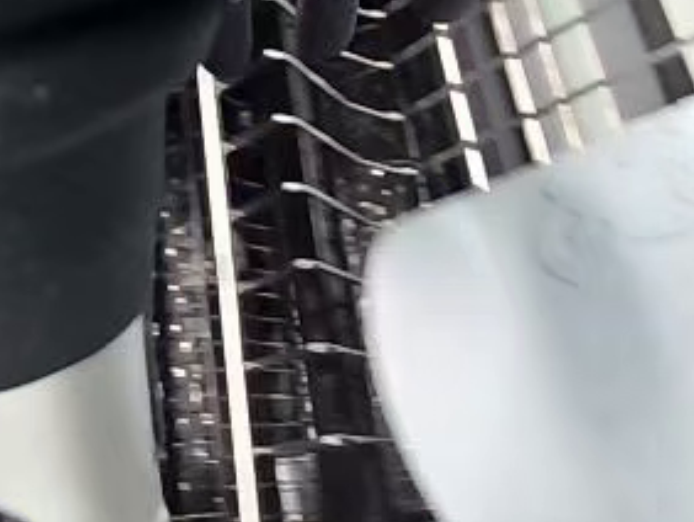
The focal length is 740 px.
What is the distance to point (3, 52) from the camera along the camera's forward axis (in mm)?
45

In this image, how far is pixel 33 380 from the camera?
61 mm

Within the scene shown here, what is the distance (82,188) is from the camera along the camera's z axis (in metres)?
0.055

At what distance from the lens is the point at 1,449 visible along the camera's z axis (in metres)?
0.063

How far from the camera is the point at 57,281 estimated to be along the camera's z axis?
57 millimetres

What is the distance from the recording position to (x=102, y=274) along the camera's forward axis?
61mm

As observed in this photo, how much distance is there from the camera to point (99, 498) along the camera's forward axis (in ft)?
0.229

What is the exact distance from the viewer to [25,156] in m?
0.049

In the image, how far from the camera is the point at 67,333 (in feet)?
0.199
